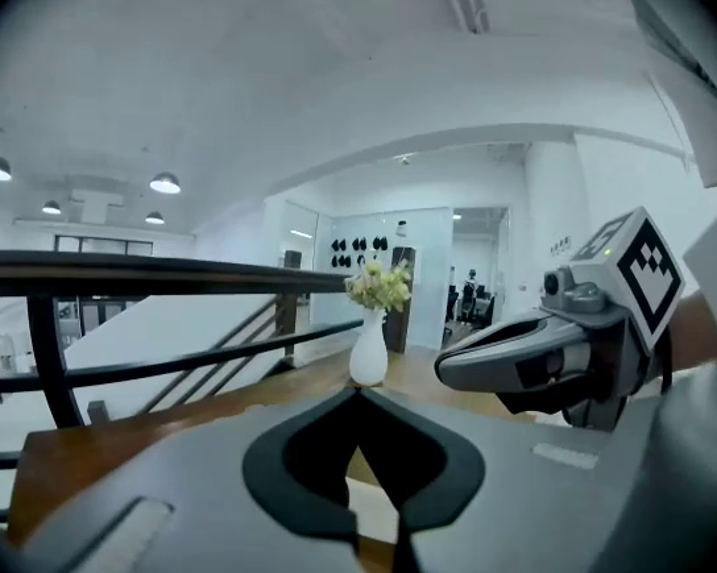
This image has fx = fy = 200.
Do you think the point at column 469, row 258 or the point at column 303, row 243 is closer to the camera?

the point at column 303, row 243

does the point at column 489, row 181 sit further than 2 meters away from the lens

yes

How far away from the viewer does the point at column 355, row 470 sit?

about 0.22 meters

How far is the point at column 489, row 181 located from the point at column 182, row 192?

about 6.68 meters

